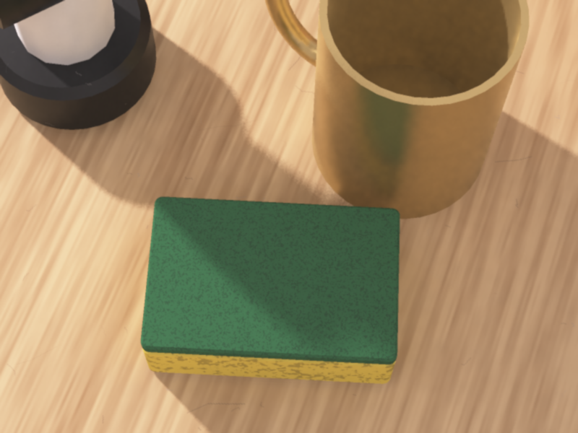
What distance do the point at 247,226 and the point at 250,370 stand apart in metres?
0.06

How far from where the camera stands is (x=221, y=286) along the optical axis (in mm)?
491

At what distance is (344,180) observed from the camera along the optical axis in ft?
1.73

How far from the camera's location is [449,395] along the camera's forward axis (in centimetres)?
51.0

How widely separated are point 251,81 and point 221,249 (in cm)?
10.2

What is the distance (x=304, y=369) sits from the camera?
496 millimetres

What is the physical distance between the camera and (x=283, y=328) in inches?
19.08

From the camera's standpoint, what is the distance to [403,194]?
51.7cm

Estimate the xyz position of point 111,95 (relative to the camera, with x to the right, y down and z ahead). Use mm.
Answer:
(-76, -52, 535)

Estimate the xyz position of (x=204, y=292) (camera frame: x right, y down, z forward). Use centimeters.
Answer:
(-3.3, 3.0, 49.0)

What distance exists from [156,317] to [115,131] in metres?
0.11

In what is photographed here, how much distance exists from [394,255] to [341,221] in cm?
2.5

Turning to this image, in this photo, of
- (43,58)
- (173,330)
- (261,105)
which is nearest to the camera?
(173,330)

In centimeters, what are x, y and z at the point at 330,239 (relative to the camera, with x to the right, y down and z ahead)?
(1.7, 0.9, 49.9)

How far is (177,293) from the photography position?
1.607 ft

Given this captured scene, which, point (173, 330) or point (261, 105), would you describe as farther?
point (261, 105)

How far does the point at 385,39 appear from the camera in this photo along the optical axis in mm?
545

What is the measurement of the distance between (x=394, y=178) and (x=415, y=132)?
4.2 cm

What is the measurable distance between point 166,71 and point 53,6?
9.0 centimetres

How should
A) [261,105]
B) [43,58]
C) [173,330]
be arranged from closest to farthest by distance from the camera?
[173,330] → [43,58] → [261,105]

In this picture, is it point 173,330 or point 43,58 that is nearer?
point 173,330

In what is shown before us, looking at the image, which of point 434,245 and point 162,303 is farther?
point 434,245

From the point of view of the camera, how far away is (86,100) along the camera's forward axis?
53.0 cm
